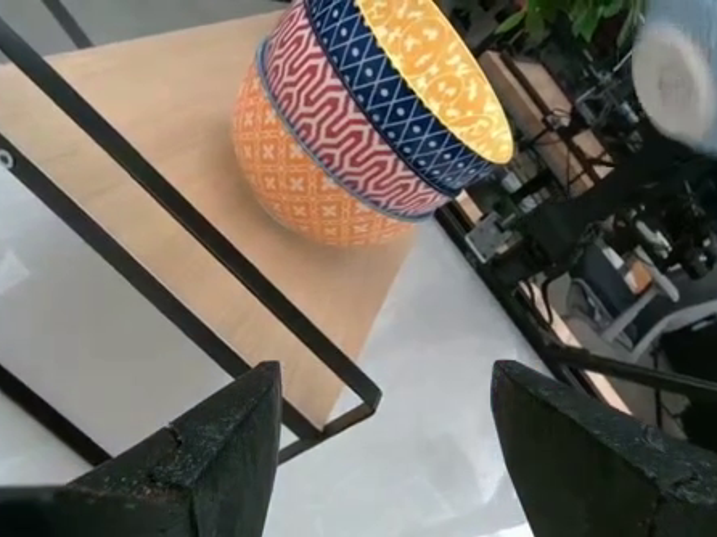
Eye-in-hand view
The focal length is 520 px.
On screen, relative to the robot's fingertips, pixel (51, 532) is lower.
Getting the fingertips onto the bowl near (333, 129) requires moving 1.3cm to the left, 4.6cm up and 12.3cm forward.
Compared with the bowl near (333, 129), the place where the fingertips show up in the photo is lower.
